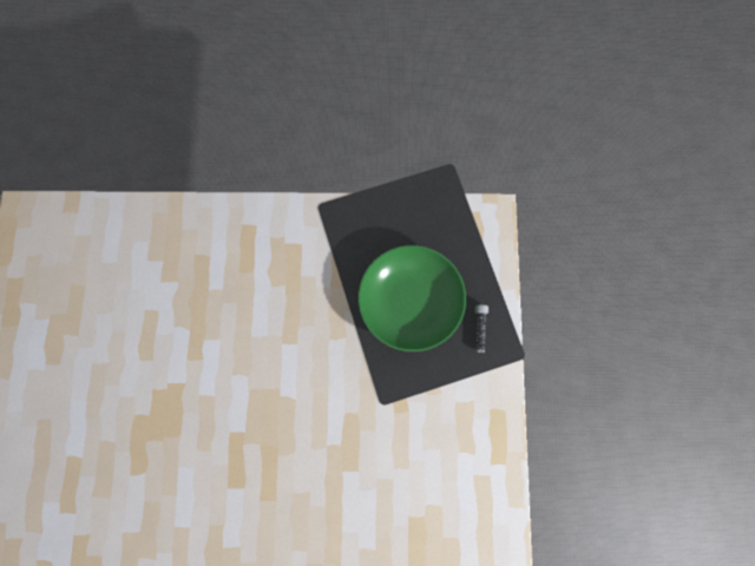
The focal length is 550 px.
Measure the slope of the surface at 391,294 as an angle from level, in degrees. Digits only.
2
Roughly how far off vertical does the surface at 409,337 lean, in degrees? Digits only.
55
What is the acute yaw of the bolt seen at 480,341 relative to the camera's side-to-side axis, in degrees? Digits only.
86
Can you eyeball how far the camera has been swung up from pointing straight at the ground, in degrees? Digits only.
11
